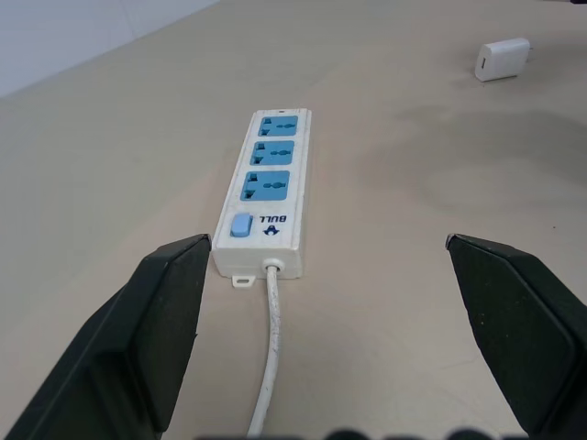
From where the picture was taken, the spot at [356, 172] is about 312mm away.
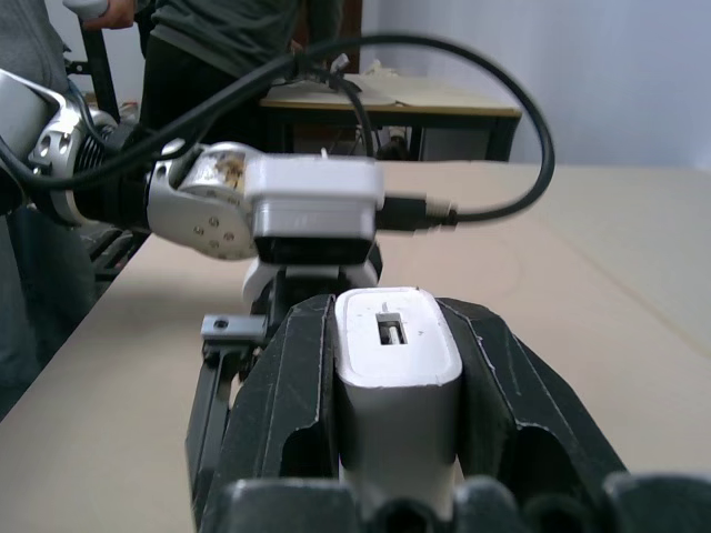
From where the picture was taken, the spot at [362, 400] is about 69mm away.
